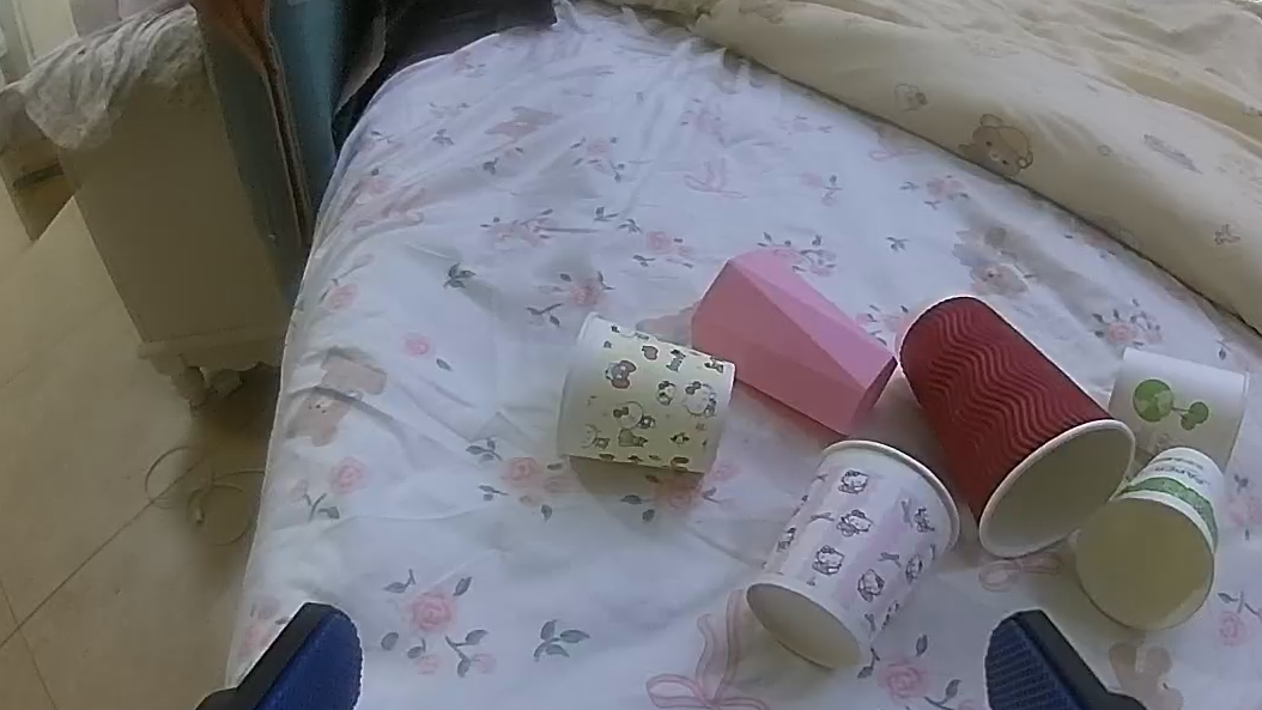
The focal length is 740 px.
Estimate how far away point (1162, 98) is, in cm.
62.4
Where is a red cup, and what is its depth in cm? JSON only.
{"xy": [1036, 451], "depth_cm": 28.3}
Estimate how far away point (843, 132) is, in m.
0.615
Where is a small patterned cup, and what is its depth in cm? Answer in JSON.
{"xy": [643, 398], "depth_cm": 31.5}
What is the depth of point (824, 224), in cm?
52.0
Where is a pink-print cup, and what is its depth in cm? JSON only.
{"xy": [877, 517], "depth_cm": 26.8}
